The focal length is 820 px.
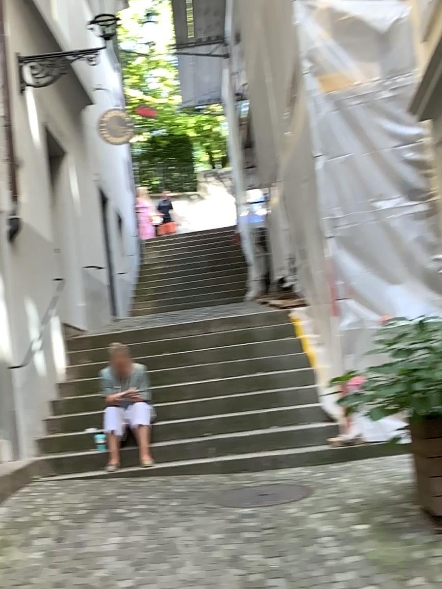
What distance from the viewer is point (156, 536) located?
4736 mm

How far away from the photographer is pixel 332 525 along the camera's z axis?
4.49 metres

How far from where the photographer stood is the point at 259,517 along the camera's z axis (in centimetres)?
488

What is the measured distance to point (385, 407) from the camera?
13.5 feet
